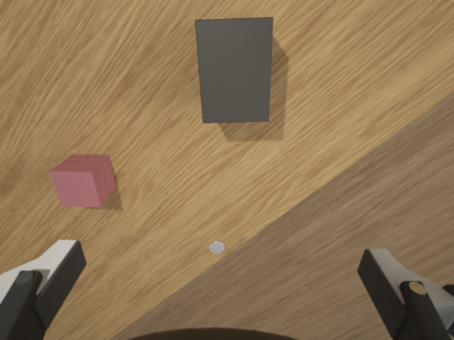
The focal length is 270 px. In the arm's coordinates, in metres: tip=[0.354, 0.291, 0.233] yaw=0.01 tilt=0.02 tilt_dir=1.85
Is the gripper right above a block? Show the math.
Block: pixel (234, 68)
Spot straight below the gripper: (228, 107)
Error right in the picture ≈ 0.006 m
Error up in the picture ≈ 0.051 m
Picture right, in the arm's axes = (cos(yaw), sin(yaw)) = (cos(0.01), sin(0.01)) = (1.000, 0.010)
Picture up, in the arm's axes = (-sin(yaw), cos(yaw)) = (-0.010, 1.000)
Move = error right × picture right + error up × picture up = 0.006 × (1.000, 0.010) + 0.051 × (-0.010, 1.000) = (0.005, 0.051) m
Target = tip + move = (0.354, 0.291) + (0.005, 0.051) = (0.359, 0.342) m
Distance to move = √(0.005² + 0.051²) = 0.051 m
Lined up (within 0.02 m)? 0.051 ≥ 0.02, so no
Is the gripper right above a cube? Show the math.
Cube: pixel (83, 180)
Spot straight below the gripper: (228, 107)
Error right in the picture ≈ -0.162 m
Error up in the picture ≈ -0.076 m
Picture right, in the arm's axes = (cos(yaw), sin(yaw)) = (cos(0.01), sin(0.01)) = (1.000, 0.010)
Picture up, in the arm's axes = (-sin(yaw), cos(yaw)) = (-0.010, 1.000)
Move = error right × picture right + error up × picture up = -0.162 × (1.000, 0.010) + (-0.076) × (-0.010, 1.000) = (-0.161, -0.078) m
Target = tip + move = (0.354, 0.291) + (-0.161, -0.078) = (0.193, 0.213) m
Distance to move = √((-0.161)² + (-0.078)²) = 0.179 m
Lined up (within 0.02 m)? 0.179 ≥ 0.02, so no
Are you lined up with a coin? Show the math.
Coin: pixel (216, 247)
Spot straight below the gripper: (228, 107)
Error right in the picture ≈ -0.011 m
Error up in the picture ≈ -0.214 m
Picture right, in the arm's axes = (cos(yaw), sin(yaw)) = (cos(0.01), sin(0.01)) = (1.000, 0.010)
Picture up, in the arm's axes = (-sin(yaw), cos(yaw)) = (-0.010, 1.000)
Move = error right × picture right + error up × picture up = -0.011 × (1.000, 0.010) + (-0.214) × (-0.010, 1.000) = (-0.009, -0.214) m
Target = tip + move = (0.354, 0.291) + (-0.009, -0.214) = (0.345, 0.077) m
Distance to move = √((-0.009)² + (-0.214)²) = 0.214 m
Lined up (within 0.02 m)? 0.214 ≥ 0.02, so no
